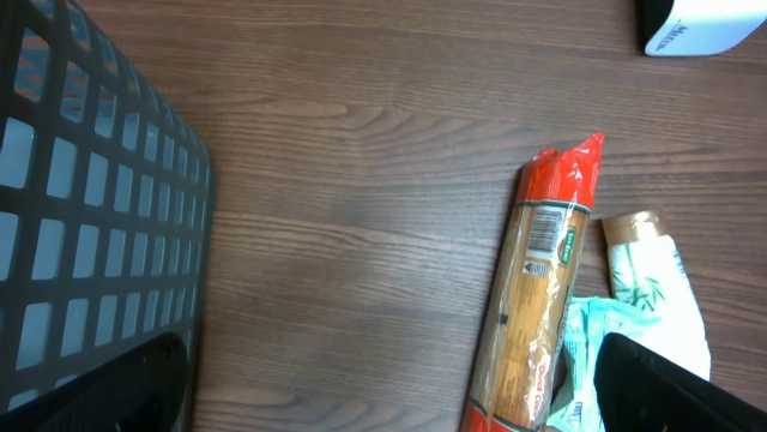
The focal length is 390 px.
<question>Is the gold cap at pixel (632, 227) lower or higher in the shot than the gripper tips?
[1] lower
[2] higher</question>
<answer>[2] higher</answer>
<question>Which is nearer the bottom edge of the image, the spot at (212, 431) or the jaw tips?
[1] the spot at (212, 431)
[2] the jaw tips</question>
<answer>[1] the spot at (212, 431)</answer>
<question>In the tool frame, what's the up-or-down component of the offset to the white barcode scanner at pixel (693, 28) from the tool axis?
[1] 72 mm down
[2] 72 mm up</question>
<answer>[2] 72 mm up</answer>
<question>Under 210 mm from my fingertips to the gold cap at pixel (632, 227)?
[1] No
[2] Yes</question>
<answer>[1] No</answer>
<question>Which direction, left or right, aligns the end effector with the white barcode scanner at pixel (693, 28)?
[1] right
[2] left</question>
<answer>[1] right</answer>
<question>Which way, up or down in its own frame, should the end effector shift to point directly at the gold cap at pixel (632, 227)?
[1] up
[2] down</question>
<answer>[2] down</answer>
